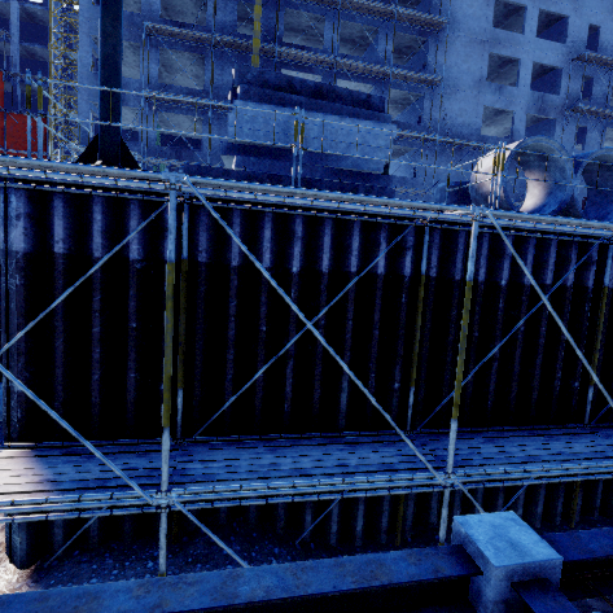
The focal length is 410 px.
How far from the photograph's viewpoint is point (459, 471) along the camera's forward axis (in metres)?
6.17

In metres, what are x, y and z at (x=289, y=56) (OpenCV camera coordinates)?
(-1.02, -17.08, 28.20)

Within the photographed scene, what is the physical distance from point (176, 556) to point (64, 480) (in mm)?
2358

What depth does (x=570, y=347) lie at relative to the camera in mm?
8240

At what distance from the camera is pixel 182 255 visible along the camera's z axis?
651 centimetres

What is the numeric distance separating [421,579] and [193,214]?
565cm

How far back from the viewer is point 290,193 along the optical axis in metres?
5.75

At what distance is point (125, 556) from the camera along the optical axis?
6809mm

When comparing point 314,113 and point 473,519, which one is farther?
point 314,113

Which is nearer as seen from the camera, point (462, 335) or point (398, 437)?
point (462, 335)

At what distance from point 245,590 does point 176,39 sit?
32.2 metres

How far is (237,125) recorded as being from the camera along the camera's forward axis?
31.6 ft

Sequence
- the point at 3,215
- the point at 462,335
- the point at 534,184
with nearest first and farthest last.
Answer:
the point at 462,335, the point at 3,215, the point at 534,184

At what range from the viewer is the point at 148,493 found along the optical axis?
536 centimetres

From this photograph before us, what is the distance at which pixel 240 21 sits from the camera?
31632 millimetres

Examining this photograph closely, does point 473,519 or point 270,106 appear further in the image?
point 270,106

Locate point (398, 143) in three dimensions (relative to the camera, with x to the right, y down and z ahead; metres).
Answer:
(6.71, -11.73, 29.19)

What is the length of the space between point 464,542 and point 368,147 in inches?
354

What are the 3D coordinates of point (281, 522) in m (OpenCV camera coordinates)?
(-0.40, 3.86, 7.51)

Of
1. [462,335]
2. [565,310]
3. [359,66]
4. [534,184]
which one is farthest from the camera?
[359,66]

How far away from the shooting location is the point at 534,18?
31489 mm

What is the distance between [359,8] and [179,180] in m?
31.0

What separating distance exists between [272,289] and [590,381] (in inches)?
266
